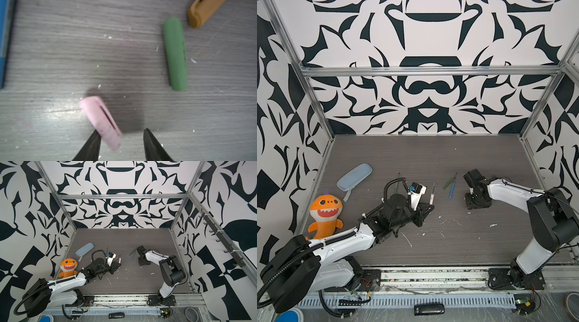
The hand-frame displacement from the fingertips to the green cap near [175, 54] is 4.3 centimeters to the right, 7.3 centimeters up and 1.4 centimeters forward.
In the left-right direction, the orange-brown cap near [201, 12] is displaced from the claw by 5.9 centimeters to the right.
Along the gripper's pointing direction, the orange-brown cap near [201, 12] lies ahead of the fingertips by 2.2 centimeters.
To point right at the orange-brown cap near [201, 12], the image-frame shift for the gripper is up.
